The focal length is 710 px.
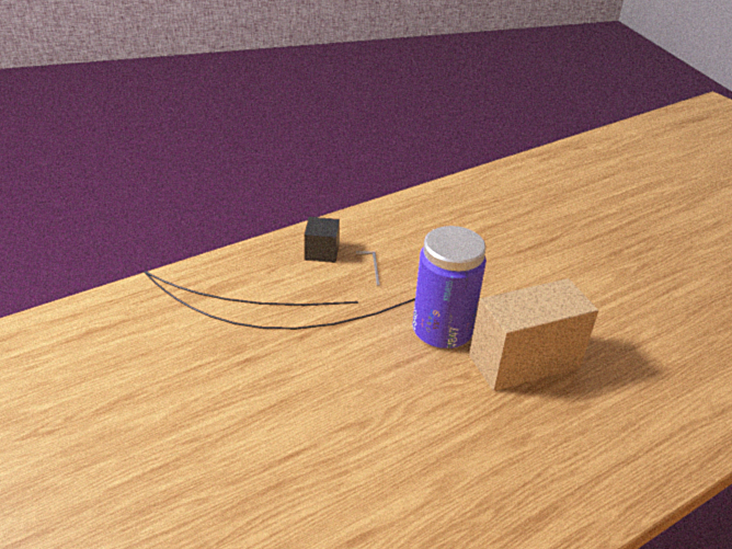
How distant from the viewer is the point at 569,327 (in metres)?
0.759

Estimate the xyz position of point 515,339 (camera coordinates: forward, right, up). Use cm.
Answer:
(73.8, 15.4, -6.7)

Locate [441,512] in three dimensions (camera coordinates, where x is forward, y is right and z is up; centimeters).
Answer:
(66.1, 7.0, -22.0)

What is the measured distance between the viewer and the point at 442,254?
0.755 m

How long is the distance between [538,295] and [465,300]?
79mm

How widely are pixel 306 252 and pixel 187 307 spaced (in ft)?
0.566

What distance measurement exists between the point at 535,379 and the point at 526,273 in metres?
0.194

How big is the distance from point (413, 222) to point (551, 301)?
0.311 metres

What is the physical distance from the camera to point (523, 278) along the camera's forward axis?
938 millimetres

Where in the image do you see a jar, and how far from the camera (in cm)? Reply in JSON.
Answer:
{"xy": [448, 286], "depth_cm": 76.6}

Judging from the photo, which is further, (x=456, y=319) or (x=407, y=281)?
(x=407, y=281)

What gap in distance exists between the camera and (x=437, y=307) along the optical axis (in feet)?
2.585

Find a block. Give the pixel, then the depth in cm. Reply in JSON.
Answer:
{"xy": [321, 239], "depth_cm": 92.6}

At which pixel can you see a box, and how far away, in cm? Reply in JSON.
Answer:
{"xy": [532, 333], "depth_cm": 74.2}

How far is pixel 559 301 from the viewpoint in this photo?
0.767 m

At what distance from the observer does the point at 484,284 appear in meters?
0.926

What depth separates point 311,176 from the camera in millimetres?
2759

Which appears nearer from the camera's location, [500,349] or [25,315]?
[500,349]

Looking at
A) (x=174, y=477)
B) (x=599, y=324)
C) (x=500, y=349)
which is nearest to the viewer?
(x=174, y=477)

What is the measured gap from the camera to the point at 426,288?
2.573 ft
